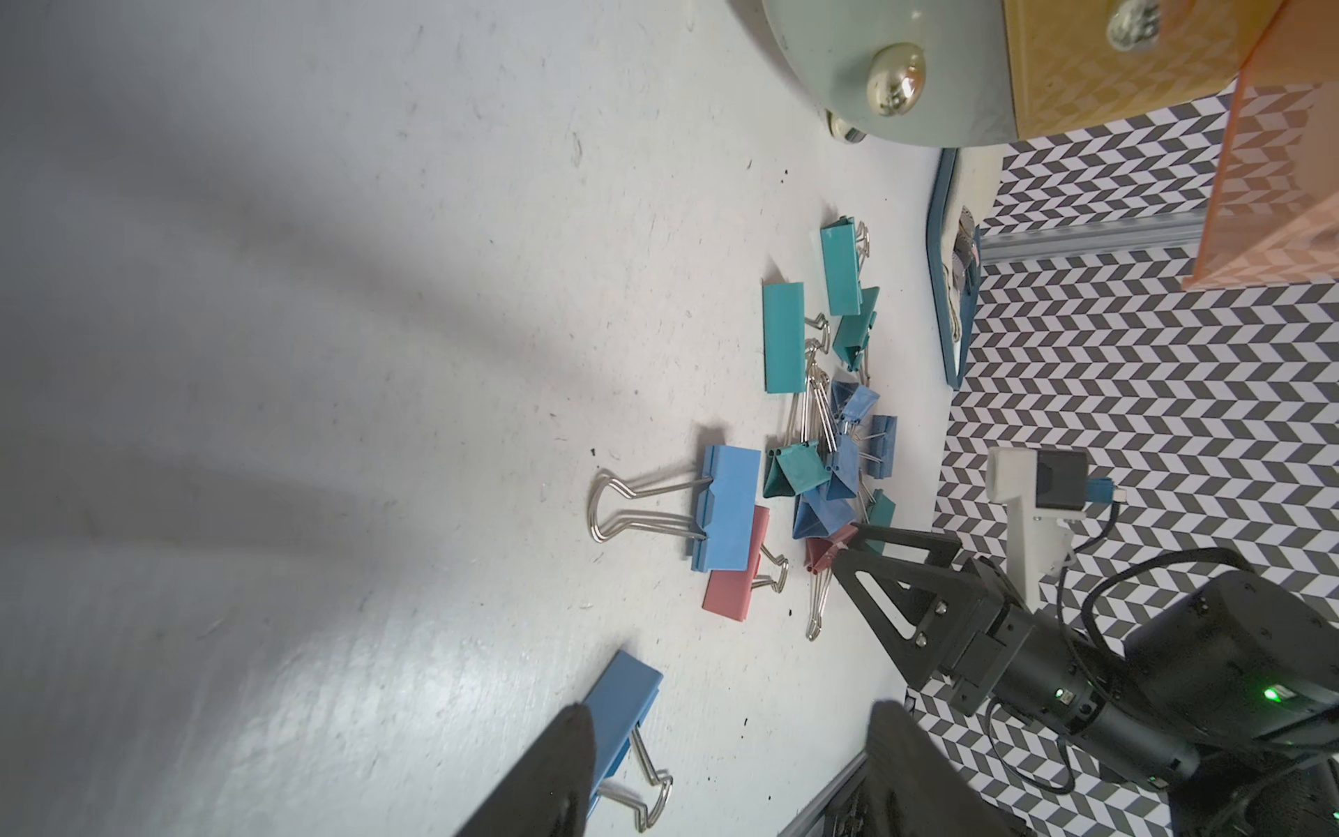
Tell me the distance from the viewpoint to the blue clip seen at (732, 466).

203 millimetres.

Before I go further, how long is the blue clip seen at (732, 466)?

50 millimetres.

